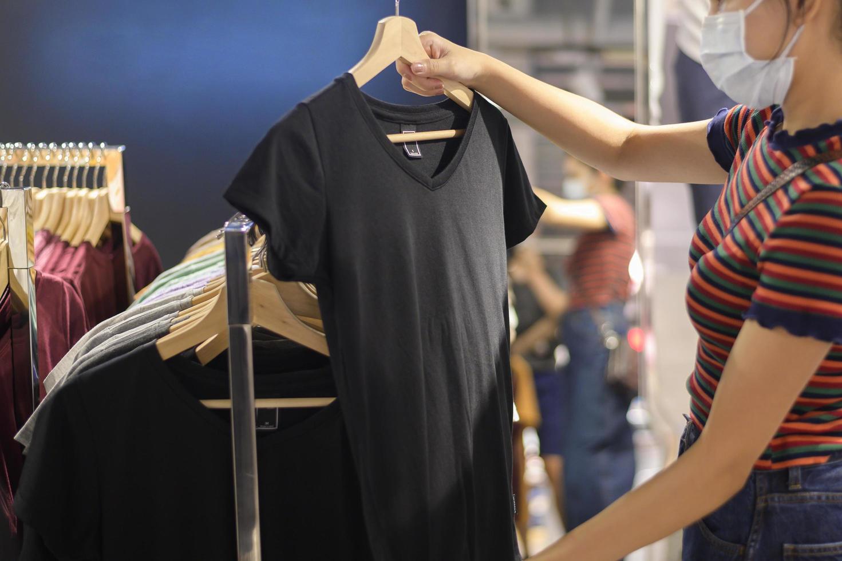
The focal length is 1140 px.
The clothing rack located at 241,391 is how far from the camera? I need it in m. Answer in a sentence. The scene depth at the clothing rack located at 241,391 is 2.3 m.
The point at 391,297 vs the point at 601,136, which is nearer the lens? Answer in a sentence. In this photo, of the point at 391,297 and the point at 601,136, the one closer to the camera is the point at 391,297.
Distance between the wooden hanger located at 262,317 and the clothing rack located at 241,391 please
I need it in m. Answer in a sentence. The distance separating the wooden hanger located at 262,317 and the clothing rack located at 241,391 is roughly 0.3 m.
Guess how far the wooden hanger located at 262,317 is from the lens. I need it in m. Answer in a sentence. As far as I can tell, the wooden hanger located at 262,317 is 2.5 m from the camera.
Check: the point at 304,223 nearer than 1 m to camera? no
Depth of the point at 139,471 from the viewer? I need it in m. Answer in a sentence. From where the picture was taken, the point at 139,471 is about 2.5 m away.
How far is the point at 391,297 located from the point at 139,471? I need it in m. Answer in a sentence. Going straight from the point at 391,297 to the point at 139,471 covers 0.7 m.
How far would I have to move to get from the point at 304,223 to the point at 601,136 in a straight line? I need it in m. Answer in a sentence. distance from the point at 304,223 to the point at 601,136 is roughly 0.9 m
